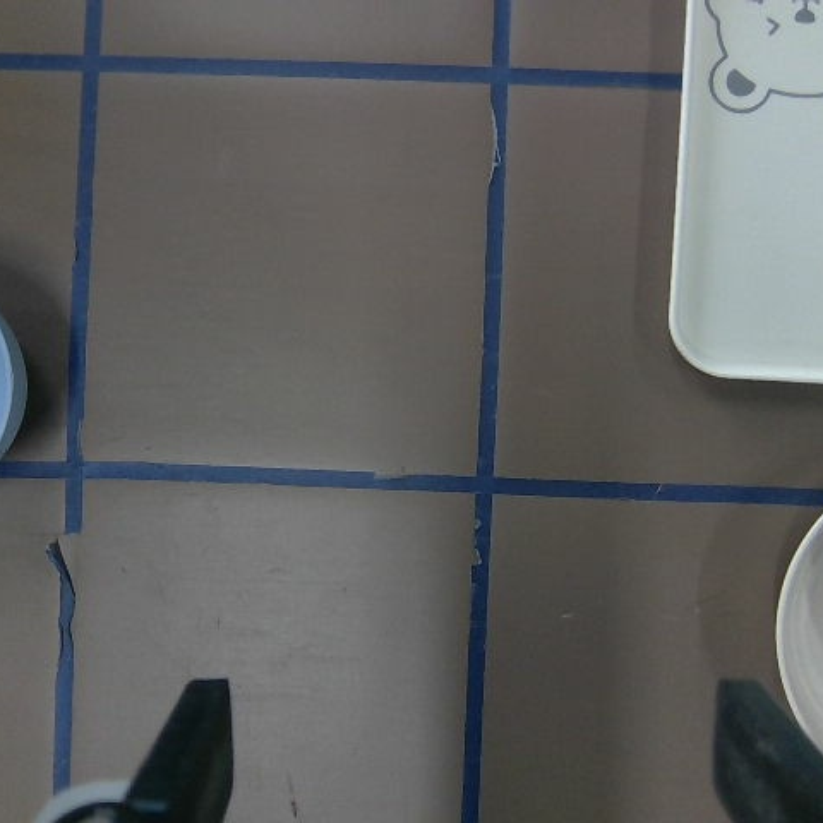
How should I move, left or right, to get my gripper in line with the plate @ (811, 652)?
right
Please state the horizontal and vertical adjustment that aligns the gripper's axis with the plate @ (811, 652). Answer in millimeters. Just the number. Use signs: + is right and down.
(221, 110)
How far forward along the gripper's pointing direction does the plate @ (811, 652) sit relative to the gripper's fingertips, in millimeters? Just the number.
284
